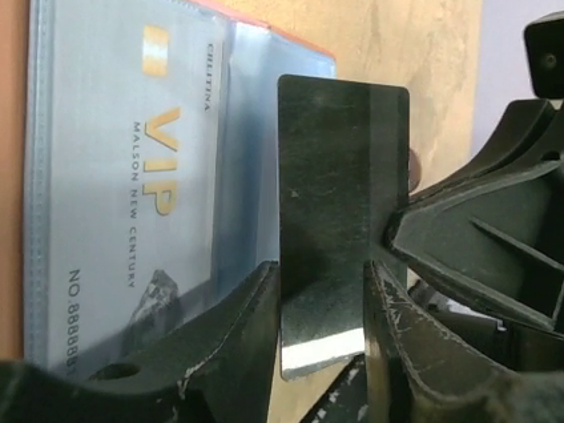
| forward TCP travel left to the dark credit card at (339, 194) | 2 centimeters |
